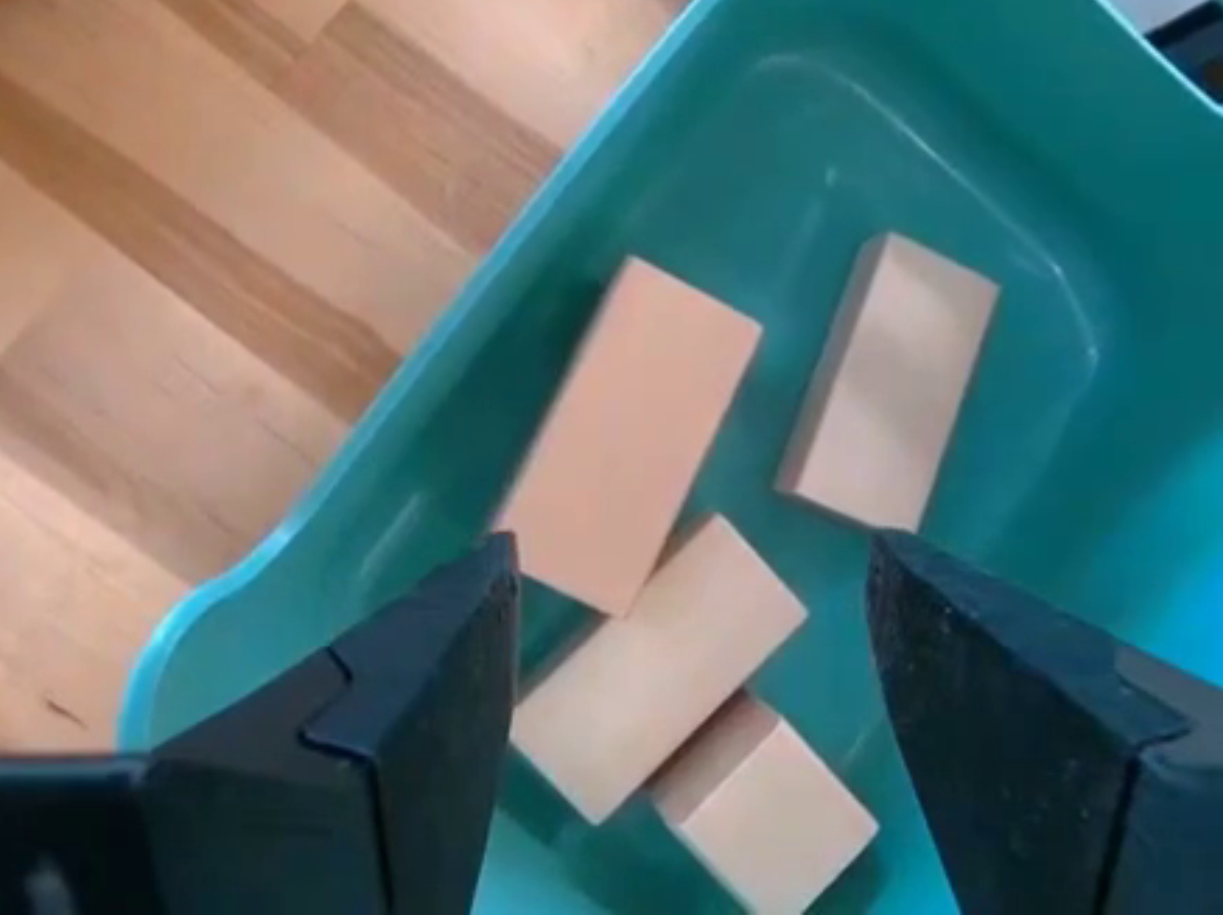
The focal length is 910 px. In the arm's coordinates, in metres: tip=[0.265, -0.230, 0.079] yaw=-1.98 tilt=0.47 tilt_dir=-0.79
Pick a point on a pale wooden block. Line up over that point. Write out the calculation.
Pale wooden block: pixel (650, 672)
Going straight down, the gripper lands at: (614, 537)
Offset right in the picture ≈ 0.009 m
Offset up in the picture ≈ -0.026 m
Picture right, in the arm's axes = (cos(yaw), sin(yaw)) = (cos(-1.98), sin(-1.98)) = (-0.398, -0.917)
Picture up, in the arm's axes = (-sin(yaw), cos(yaw)) = (0.917, -0.398)
Move = offset right × picture right + offset up × picture up = 0.009 × (-0.398, -0.917) + (-0.026) × (0.917, -0.398) = (-0.027, 0.002) m
Goal = tip + move = (0.265, -0.230) + (-0.027, 0.002) = (0.238, -0.228) m
Distance to move = √((-0.027)² + 0.002²) = 0.027 m
Already lined up (within 0.02 m)? 0.027 ≥ 0.02, so no
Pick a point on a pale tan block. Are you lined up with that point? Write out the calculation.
Pale tan block: pixel (608, 471)
Going straight down, the gripper lands at: (614, 537)
Offset right in the picture ≈ -0.001 m
Offset up in the picture ≈ 0.013 m
Picture right, in the arm's axes = (cos(yaw), sin(yaw)) = (cos(-1.98), sin(-1.98)) = (-0.398, -0.917)
Picture up, in the arm's axes = (-sin(yaw), cos(yaw)) = (0.917, -0.398)
Move = offset right × picture right + offset up × picture up = -0.001 × (-0.398, -0.917) + 0.013 × (0.917, -0.398) = (0.012, -0.004) m
Goal = tip + move = (0.265, -0.230) + (0.012, -0.004) = (0.277, -0.234) m
Distance to move = √(0.012² + (-0.004)²) = 0.013 m
Lined up (within 0.02 m)? 0.013 < 0.02, so yes
